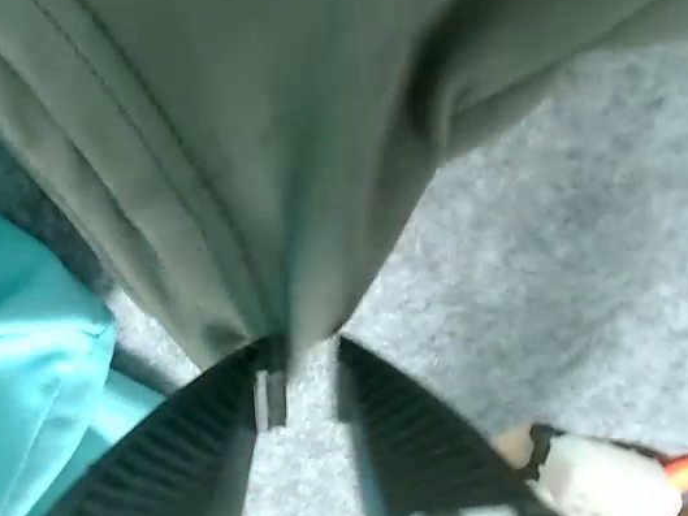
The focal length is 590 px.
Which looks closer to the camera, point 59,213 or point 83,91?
point 83,91

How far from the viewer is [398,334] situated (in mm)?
176

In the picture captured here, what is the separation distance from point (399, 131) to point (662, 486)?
18.2 cm

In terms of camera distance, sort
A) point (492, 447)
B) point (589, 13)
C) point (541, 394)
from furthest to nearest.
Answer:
point (541, 394) → point (589, 13) → point (492, 447)

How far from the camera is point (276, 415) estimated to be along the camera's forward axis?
123 mm

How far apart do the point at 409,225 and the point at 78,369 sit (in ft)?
0.29

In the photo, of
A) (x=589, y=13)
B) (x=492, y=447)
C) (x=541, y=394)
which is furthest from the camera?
(x=541, y=394)

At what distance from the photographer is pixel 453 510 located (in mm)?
82

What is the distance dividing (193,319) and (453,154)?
74 millimetres

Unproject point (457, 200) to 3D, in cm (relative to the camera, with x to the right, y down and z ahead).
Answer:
(3.0, -1.5, 15.5)

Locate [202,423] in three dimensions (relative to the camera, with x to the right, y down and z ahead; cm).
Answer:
(-2.4, 2.8, 10.1)

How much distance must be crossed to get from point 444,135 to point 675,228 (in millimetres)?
85

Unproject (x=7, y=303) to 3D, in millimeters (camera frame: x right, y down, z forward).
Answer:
(-63, 9, 109)

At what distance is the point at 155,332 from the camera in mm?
158

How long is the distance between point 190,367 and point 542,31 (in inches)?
4.87

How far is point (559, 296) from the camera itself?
0.589ft

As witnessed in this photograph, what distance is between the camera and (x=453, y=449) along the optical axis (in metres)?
0.10

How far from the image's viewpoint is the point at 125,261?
132mm

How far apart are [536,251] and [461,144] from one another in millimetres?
48

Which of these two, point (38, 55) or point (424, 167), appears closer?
point (38, 55)

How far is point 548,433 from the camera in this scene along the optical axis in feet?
0.70

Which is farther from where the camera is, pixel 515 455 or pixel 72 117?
pixel 515 455

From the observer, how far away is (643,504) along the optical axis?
0.22 m
